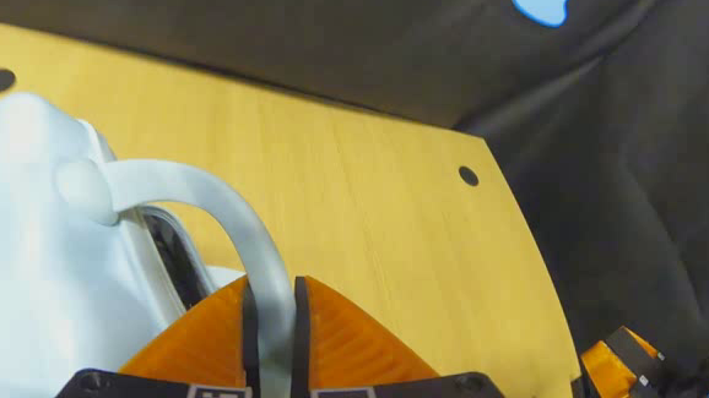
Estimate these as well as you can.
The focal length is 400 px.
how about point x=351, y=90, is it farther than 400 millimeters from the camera yes
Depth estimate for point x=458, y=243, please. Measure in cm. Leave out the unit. 64.1
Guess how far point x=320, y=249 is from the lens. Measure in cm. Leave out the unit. 49.9
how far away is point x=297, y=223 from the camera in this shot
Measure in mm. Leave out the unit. 504
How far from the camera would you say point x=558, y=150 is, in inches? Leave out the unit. 29.0
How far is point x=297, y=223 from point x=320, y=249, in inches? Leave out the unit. 1.9
